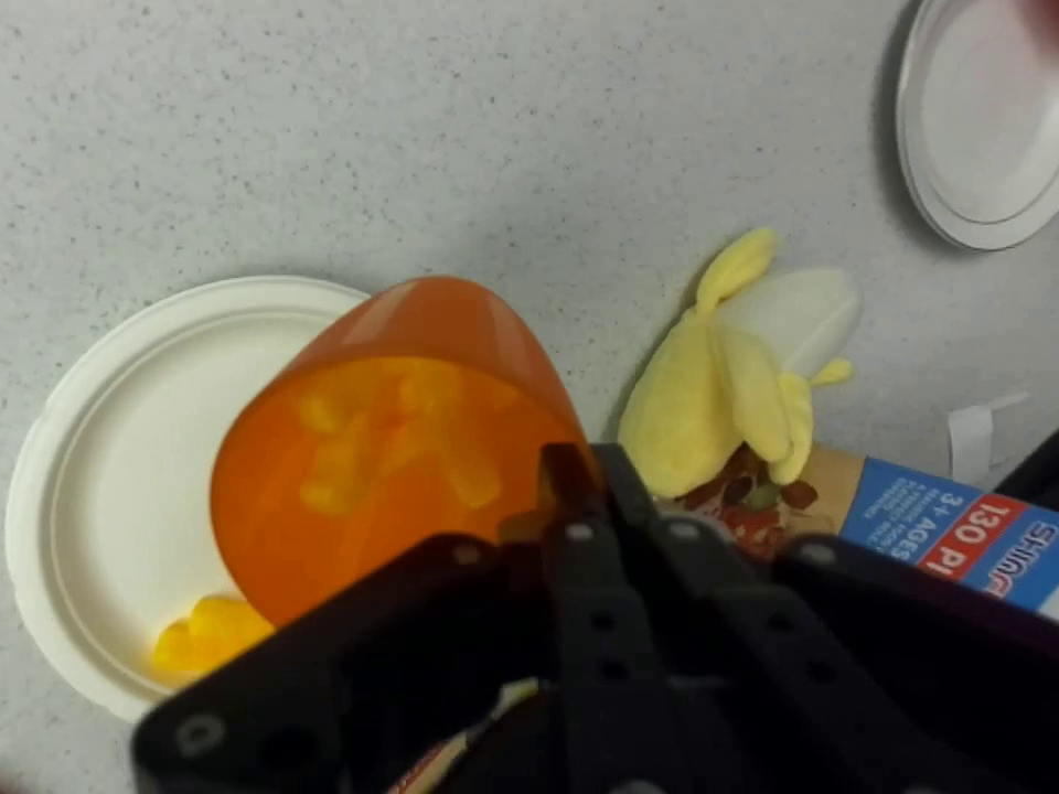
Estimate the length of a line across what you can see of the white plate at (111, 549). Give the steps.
Actual size ≈ 14.9 cm
Edges: (61, 674), (234, 279)
Apparent size = √((234 − 61)² + (674 − 279)²) = 431 px
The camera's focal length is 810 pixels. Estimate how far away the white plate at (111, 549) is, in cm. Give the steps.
Distance = focal length × actual size ÷ apparent size = 810 × 14.9 ÷ 431 = 28.0 cm
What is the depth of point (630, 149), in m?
0.34
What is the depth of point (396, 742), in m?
0.11
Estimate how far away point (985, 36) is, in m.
0.40
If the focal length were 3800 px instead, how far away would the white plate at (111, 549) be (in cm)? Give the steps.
Distance = focal length × actual size ÷ apparent size = 3800 × 14.9 ÷ 431 = 131.4 cm
